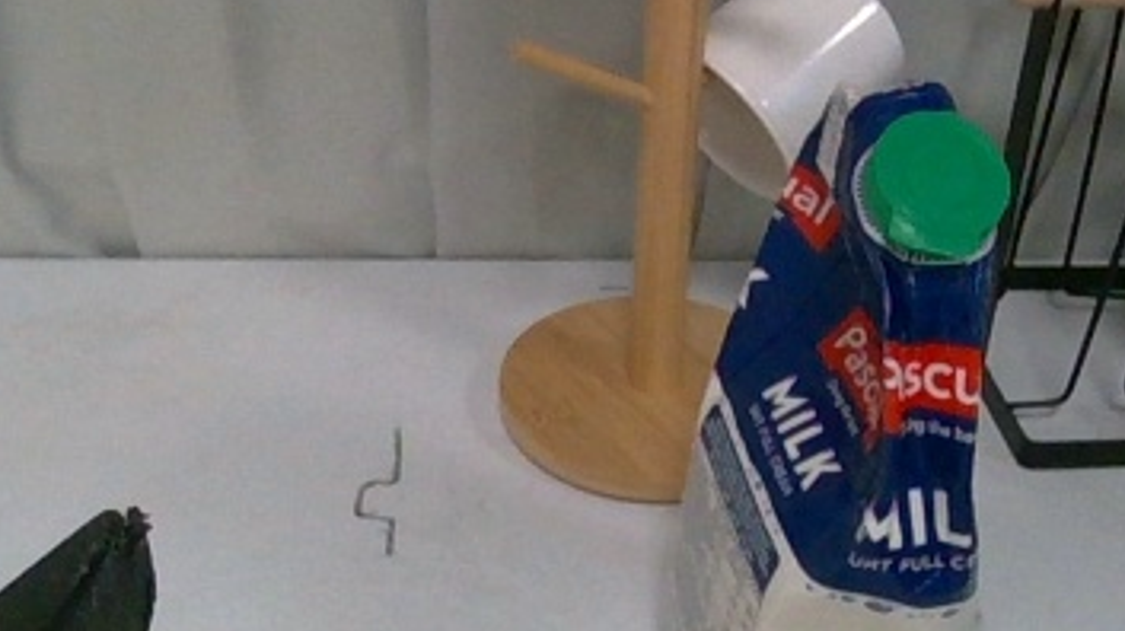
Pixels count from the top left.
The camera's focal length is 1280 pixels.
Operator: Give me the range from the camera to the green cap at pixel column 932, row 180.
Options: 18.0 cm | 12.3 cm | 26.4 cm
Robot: 26.4 cm
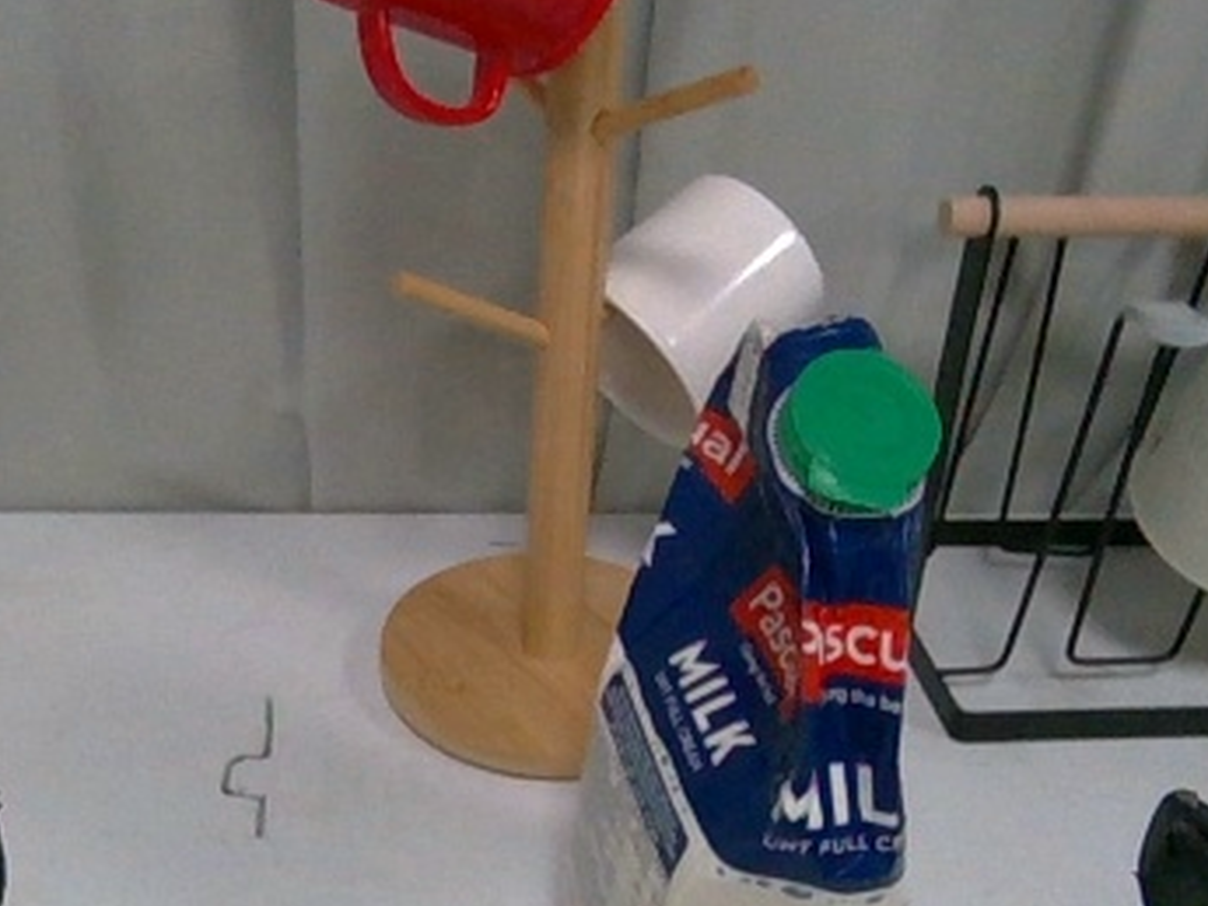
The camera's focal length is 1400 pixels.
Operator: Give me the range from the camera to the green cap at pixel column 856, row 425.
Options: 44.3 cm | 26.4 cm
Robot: 26.4 cm
